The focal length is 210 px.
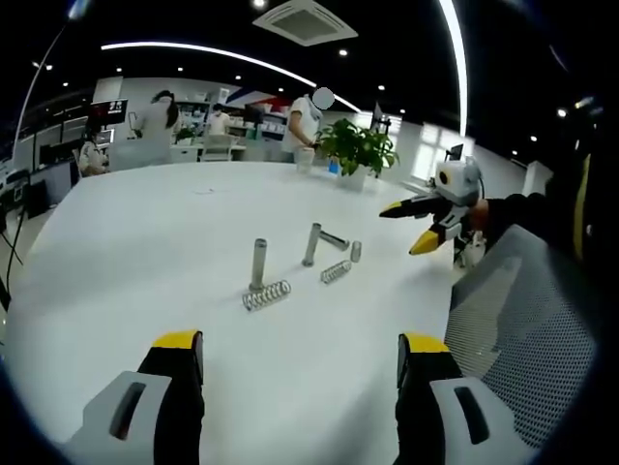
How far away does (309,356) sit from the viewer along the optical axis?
15.0cm

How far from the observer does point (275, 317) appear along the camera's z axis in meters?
0.18

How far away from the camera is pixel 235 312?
0.18 m

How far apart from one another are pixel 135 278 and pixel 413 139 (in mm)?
5635

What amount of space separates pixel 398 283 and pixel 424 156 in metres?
5.25

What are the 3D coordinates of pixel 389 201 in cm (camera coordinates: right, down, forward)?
(39.2, -18.1, 89.9)

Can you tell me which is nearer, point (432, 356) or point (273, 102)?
point (432, 356)

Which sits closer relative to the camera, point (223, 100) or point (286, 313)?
point (286, 313)

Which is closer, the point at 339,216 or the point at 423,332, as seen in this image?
the point at 423,332

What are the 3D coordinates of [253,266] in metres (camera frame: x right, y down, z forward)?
(-0.052, 0.027, 0.197)

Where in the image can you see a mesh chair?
[522,321]

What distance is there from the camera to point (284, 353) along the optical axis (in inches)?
5.83

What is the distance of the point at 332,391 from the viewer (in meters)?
0.12

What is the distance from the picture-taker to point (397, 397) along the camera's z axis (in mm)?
116

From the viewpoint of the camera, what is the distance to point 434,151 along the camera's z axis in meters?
3.96

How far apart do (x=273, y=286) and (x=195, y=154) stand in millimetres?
3021

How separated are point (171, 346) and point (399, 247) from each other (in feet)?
1.39

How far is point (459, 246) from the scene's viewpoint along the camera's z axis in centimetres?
278.7
